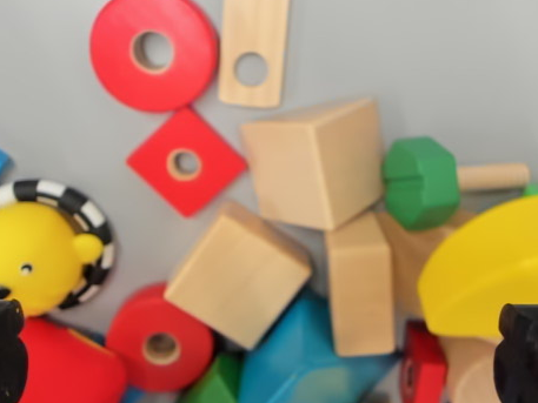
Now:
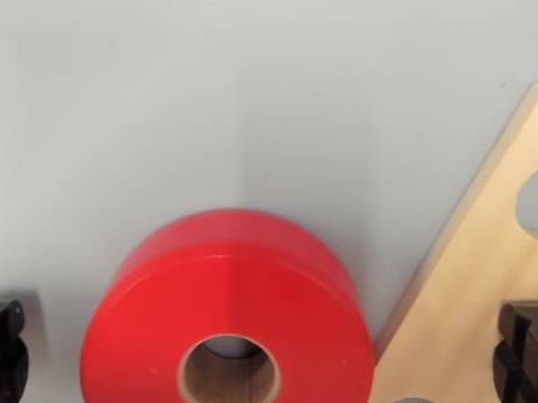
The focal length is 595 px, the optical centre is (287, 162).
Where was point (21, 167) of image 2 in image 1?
[40, 6]
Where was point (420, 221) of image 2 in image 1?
out of view
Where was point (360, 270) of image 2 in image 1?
[198, 1]
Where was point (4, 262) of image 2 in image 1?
[49, 53]
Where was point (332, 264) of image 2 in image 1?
out of view
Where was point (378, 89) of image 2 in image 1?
out of view
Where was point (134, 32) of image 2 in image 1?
out of view
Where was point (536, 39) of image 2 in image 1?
out of view
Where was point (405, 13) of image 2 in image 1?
out of view
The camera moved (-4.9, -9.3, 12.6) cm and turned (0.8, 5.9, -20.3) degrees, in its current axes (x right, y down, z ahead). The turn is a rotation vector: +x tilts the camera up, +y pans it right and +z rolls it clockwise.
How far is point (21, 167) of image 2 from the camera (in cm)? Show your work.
In image 1: (40, 6)
Lens distortion: small
Corrected for the turn = (40, 6) rotated by (-0.8, -5.9, 20.3) degrees = (40, -82)
Parallax in y = -82 - 167 = -249 px
Pixels from centre = -82 - 162 = -244 px
Depth = (focal length * move down - pixels from centre * move ahead) / parallax = (595 * (-9.3) - (-244) * 12.6) / (-249) = (-5533.5 - (-3074.4)) / (-249) = -2459.1 / (-249) = 9.9 cm
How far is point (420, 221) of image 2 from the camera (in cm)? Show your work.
In image 1: out of view, so can't triangulate
Depth: about 10.6 cm
